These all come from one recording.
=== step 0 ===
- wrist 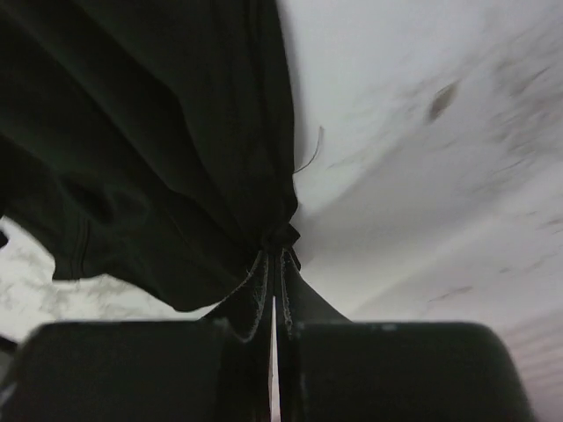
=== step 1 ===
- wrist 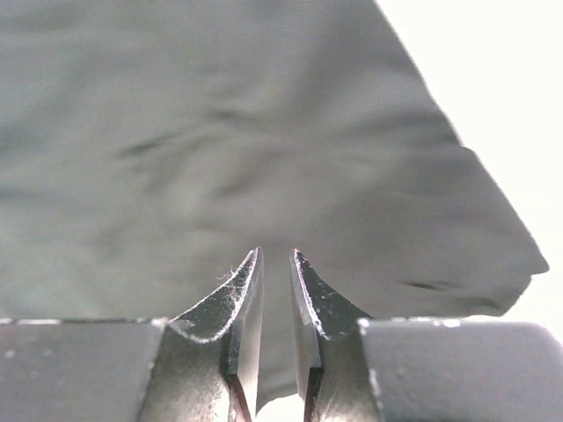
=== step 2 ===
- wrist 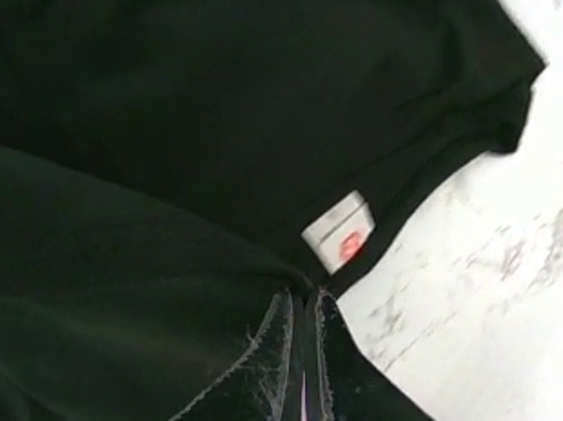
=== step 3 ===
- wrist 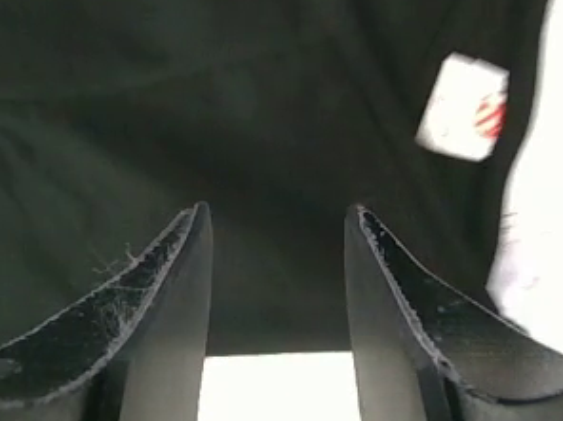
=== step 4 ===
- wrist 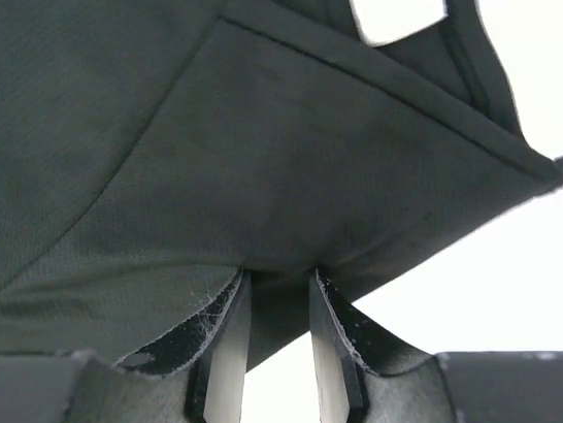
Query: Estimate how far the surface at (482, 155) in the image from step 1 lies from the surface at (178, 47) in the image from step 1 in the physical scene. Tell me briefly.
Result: Roughly 175 millimeters.
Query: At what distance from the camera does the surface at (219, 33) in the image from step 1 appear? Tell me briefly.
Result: That's 176 millimeters.
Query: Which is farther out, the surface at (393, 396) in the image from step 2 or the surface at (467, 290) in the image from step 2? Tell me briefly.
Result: The surface at (467, 290) in the image from step 2 is the more distant one.
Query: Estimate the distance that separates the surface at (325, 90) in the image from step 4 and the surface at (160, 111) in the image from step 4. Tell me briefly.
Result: Straight line: 52 millimeters.
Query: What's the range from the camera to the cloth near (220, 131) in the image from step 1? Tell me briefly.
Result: Maybe 194 millimeters.
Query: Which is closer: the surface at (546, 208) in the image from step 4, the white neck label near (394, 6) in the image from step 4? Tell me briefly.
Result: The white neck label near (394, 6) in the image from step 4 sits closer.
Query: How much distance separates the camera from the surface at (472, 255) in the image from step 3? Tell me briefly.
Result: Estimated at 267 millimeters.
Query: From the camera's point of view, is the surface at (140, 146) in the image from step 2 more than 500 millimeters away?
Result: No
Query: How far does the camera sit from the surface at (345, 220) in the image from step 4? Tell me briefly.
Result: 141 millimeters or so.
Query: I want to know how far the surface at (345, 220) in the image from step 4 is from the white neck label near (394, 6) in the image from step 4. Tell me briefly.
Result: That's roughly 69 millimeters.
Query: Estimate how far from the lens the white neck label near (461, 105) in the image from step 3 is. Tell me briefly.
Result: The depth is 249 millimeters.
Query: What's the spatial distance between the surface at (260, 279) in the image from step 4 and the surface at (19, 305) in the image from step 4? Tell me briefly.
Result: Close to 87 millimeters.
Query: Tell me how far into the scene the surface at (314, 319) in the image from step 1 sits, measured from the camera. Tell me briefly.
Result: That's 78 millimeters.
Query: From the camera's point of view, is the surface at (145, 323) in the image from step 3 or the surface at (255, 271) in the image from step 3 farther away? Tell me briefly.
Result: The surface at (255, 271) in the image from step 3 sits farther back.
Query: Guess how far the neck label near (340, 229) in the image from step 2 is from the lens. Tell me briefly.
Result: Estimated at 327 millimeters.
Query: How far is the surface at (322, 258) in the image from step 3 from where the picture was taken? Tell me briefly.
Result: Close to 258 millimeters.
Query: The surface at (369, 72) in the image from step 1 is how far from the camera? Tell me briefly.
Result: Around 178 millimeters.
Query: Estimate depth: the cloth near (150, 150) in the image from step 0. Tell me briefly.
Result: 137 millimeters.
